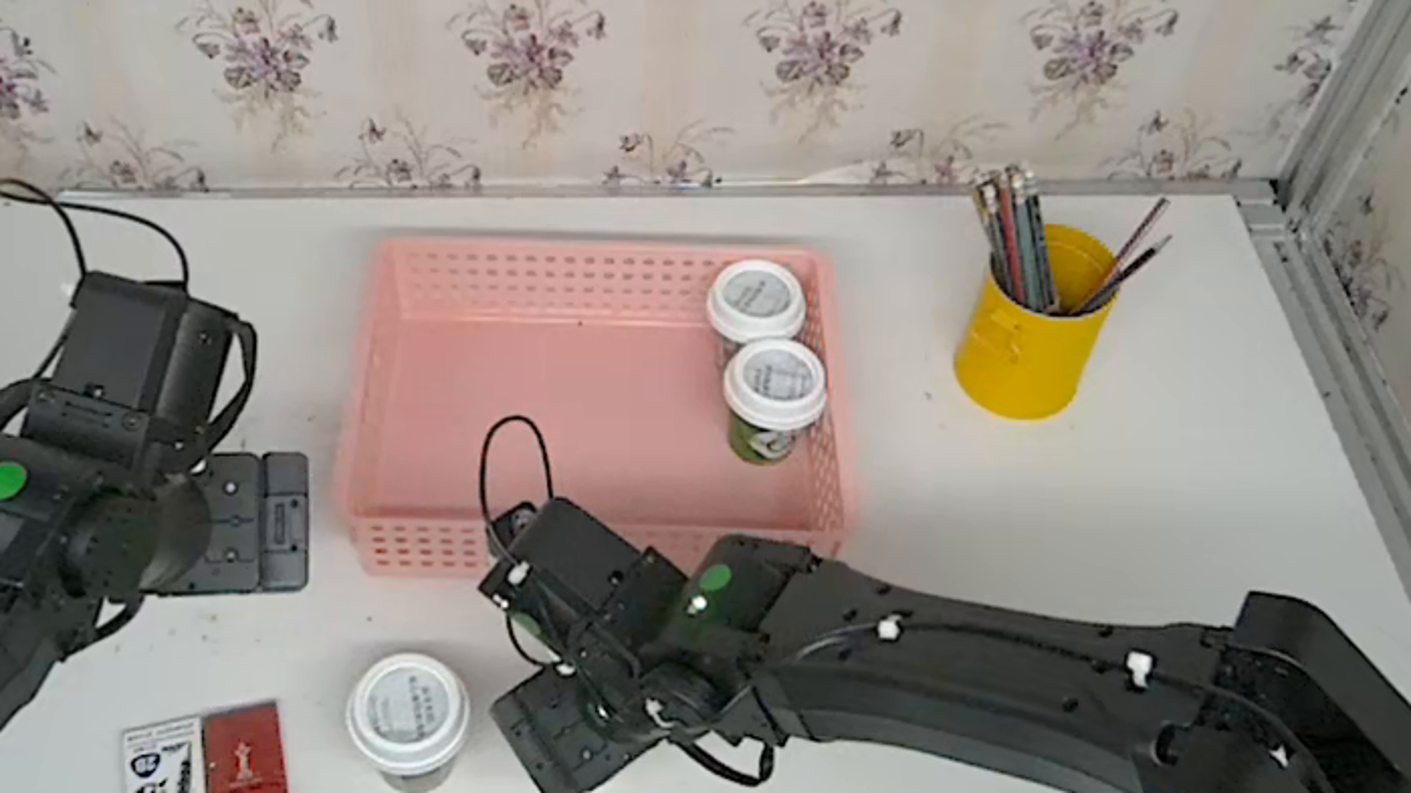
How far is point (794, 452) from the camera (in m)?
1.060
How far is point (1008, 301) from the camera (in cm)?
101.5
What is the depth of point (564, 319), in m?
1.135
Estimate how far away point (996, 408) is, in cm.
109.1
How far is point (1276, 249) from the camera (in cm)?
123.1
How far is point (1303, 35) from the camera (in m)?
1.173
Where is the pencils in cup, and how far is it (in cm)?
(1018, 229), 101.0 cm
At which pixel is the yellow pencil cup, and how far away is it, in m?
(1008, 360), 1.032 m
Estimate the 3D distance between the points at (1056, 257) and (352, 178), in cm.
57.5
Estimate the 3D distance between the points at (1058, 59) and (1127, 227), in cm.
23.0
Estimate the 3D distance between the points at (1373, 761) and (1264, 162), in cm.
88.5
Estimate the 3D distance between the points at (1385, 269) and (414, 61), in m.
0.798
